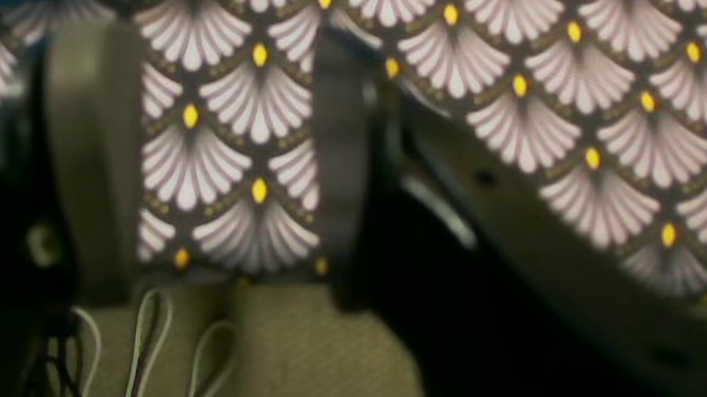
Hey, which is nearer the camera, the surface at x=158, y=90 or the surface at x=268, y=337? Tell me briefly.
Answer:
Should be the surface at x=158, y=90.
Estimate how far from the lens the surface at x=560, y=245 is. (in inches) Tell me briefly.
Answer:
Estimated at 3.0 inches.
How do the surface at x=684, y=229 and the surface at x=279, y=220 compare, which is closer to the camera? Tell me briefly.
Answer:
The closer one is the surface at x=279, y=220.
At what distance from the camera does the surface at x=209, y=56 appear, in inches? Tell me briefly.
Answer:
Its depth is about 7.3 inches.
